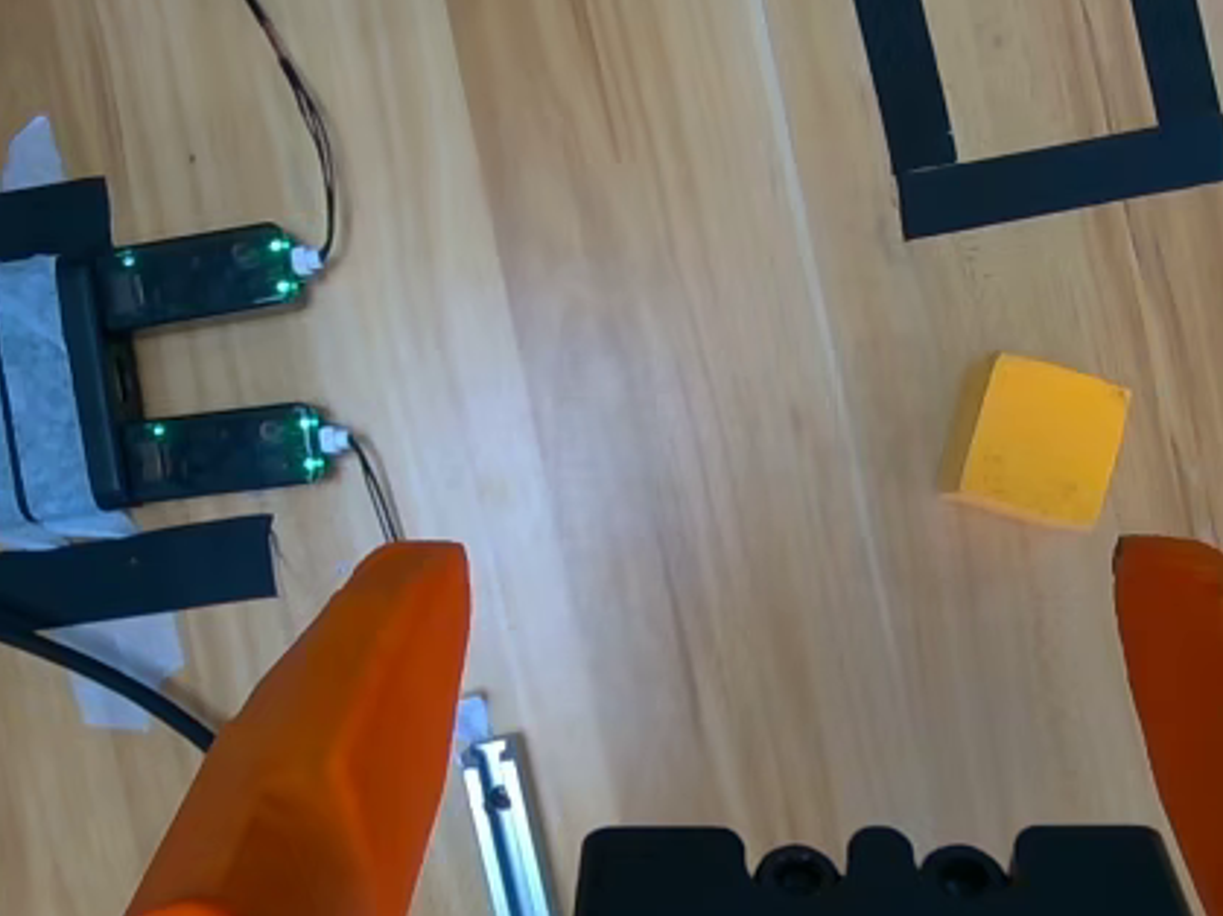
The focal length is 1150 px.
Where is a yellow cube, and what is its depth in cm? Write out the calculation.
Pixel: (1040, 439)
Edges: (1014, 516), (1057, 365)
Size in the image = sqrt((1057 - 1014)**2 + (516 - 365)**2) = 157 px
Physical size ~ 4.2 cm
Distance from the camera = focal length * physical size / size in the image = 1150 * 4.2 / 157 = 30.8 cm
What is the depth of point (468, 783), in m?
0.336
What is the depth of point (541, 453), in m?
0.341
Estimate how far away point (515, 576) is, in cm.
34.2
